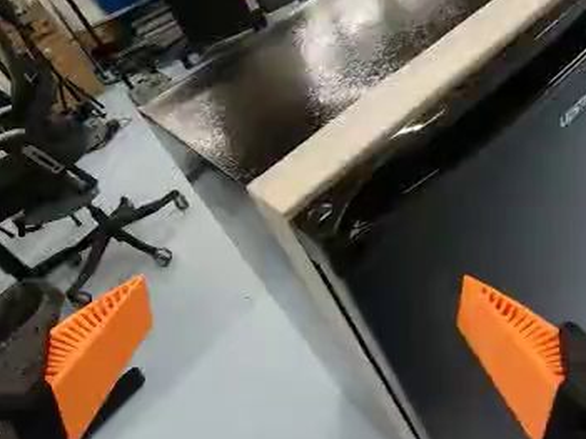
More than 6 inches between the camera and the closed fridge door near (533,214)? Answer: yep
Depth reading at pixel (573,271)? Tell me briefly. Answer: From where the picture was taken, pixel (573,271) is about 15.4 inches away.
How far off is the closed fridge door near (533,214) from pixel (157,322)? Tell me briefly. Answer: The distance separating pixel (157,322) and the closed fridge door near (533,214) is roughly 53.3 inches.
